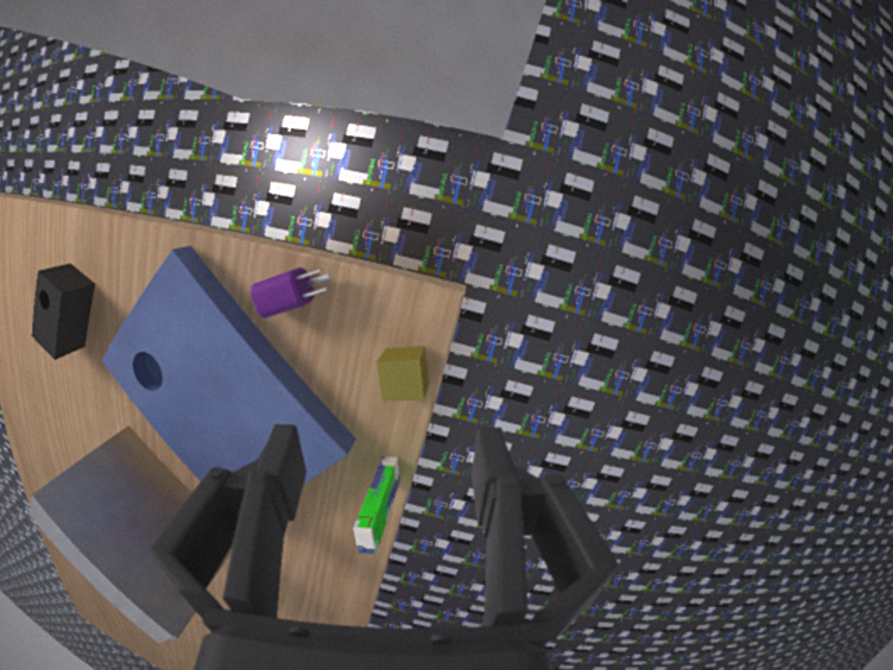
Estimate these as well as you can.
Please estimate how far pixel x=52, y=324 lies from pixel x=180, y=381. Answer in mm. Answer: 157 mm
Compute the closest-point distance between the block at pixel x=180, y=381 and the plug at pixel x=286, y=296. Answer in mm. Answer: 24 mm
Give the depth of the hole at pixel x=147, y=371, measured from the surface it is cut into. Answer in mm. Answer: 17 mm
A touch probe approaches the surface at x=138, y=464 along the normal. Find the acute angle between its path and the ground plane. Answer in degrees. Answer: 0°
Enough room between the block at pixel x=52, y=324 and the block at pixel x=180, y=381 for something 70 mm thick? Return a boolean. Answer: false
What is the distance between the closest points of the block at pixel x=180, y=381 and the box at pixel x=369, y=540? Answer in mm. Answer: 25 mm
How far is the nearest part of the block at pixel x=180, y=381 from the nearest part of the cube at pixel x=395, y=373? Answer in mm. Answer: 53 mm
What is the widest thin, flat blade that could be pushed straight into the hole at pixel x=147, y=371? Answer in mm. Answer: 36 mm
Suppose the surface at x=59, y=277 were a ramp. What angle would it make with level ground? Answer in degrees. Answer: 90°
